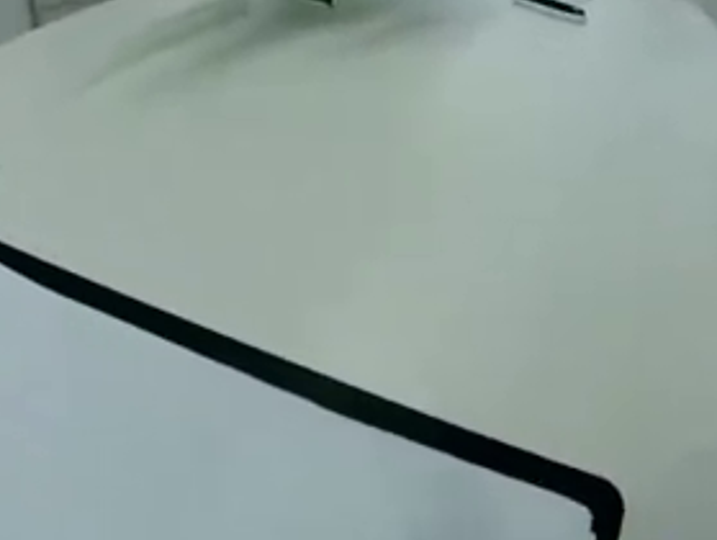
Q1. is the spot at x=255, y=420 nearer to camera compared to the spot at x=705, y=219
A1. yep

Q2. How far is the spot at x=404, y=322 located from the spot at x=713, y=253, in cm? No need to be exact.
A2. 17cm

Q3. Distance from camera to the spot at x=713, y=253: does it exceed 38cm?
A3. nope

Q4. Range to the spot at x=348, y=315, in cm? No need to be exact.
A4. 20cm

